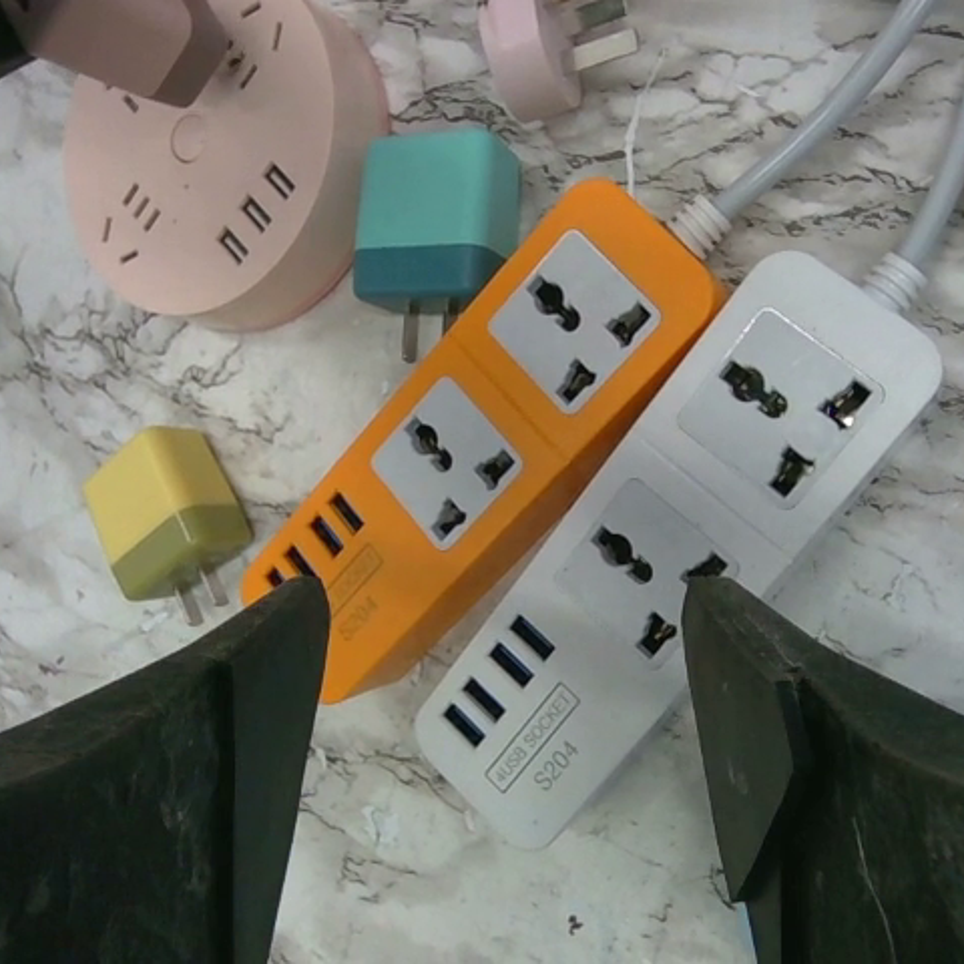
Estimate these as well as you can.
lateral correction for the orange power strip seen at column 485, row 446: 8 millimeters to the left.
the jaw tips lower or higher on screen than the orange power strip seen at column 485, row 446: Lower.
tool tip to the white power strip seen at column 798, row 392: 86 millimeters.
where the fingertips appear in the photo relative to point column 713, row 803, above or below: Above.
